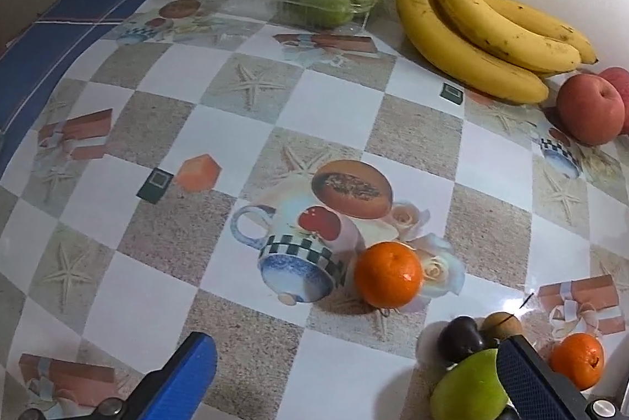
[request] If the screen darkens row by row starting at the top, which of the orange at 389,274 or the green fruit at 468,398 goes dark first? Format: JSON
[reply] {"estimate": "the orange"}
[request] Sorting detections by x ascending, would the green fruit at 468,398 come after or before an object sitting exactly at the image centre? Format: JSON
[reply] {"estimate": "after"}
